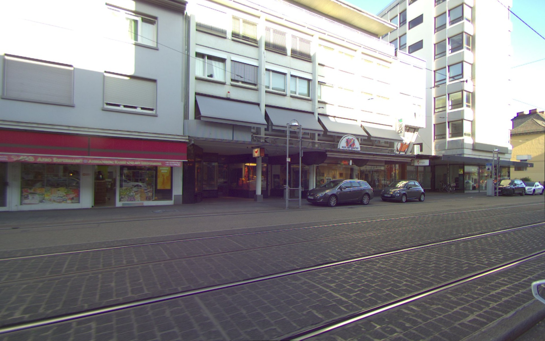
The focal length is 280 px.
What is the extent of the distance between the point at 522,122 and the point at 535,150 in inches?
211

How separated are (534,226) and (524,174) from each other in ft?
164

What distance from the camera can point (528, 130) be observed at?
45.2 m

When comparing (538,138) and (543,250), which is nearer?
(543,250)

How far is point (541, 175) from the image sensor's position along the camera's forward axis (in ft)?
146

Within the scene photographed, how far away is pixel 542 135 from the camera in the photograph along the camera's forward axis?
44.4 metres

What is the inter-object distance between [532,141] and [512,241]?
53.8m

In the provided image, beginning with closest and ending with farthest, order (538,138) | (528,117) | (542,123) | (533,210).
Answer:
(533,210)
(538,138)
(542,123)
(528,117)

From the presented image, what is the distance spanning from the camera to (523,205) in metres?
15.1

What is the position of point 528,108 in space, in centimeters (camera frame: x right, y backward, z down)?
(5271, -5788, -1281)

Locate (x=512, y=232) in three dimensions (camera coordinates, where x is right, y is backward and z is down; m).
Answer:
(6.45, -7.58, 1.56)

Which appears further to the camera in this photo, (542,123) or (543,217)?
(542,123)

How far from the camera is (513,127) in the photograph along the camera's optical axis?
4779cm

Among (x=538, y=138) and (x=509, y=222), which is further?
(x=538, y=138)

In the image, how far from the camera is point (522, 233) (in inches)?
292

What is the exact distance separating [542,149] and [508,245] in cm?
5387

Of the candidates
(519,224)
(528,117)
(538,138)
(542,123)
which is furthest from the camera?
(528,117)

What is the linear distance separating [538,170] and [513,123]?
1868 centimetres

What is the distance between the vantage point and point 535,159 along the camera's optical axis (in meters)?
45.1

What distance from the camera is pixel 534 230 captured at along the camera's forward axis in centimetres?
769

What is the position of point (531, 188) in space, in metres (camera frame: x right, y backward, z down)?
(28.61, -31.08, 1.74)

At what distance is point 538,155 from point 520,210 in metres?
44.8

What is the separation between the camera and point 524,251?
556 cm
